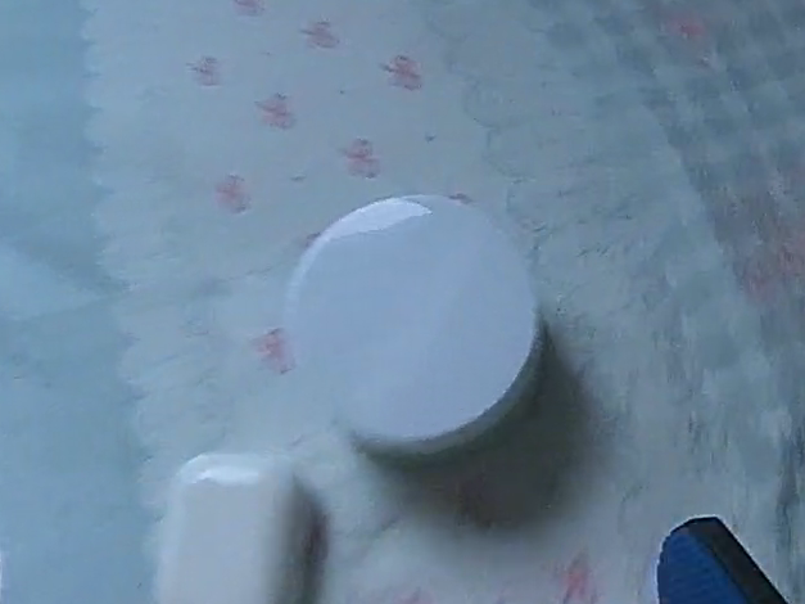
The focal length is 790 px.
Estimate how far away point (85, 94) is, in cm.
31.5
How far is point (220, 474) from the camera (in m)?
0.225
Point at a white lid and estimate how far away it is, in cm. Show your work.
Location: (408, 309)
Edge pixels: (323, 386), (518, 252)
Span in the image = sqrt((518 - 323)^2 + (386 - 252)^2) = 237 px
True span: about 6.1 cm
Depth = focal length * true span / span in the image = 790 * 6.1 / 237 = 20.3 cm
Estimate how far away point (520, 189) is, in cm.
24.7
